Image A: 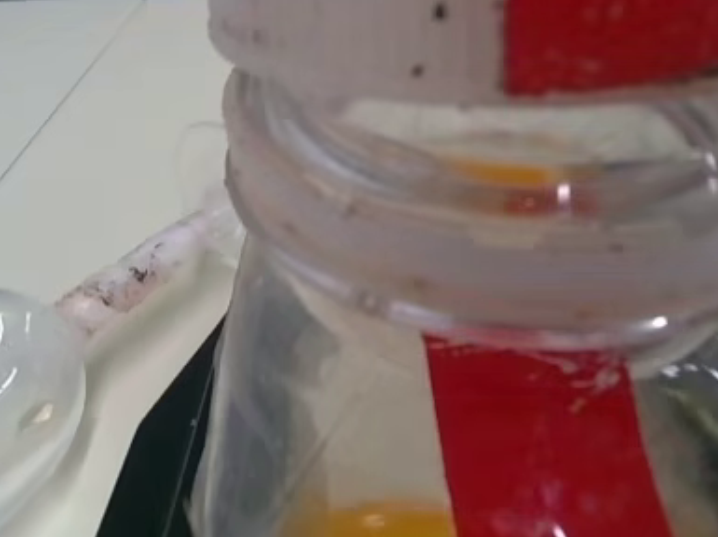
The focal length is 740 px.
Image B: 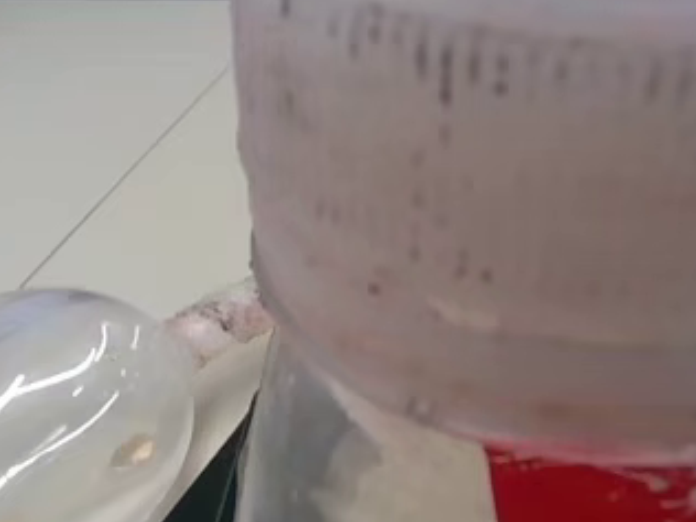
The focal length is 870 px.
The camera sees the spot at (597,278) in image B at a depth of 8.4 centimetres.
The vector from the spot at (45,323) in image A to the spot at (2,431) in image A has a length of 3.1 centimetres.
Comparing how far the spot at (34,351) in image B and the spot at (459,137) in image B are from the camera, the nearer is the spot at (459,137) in image B.
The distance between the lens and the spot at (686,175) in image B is 8.6 centimetres.
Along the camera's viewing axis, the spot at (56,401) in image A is 21.2 centimetres out.
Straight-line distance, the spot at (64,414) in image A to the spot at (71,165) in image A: 18.9 centimetres.
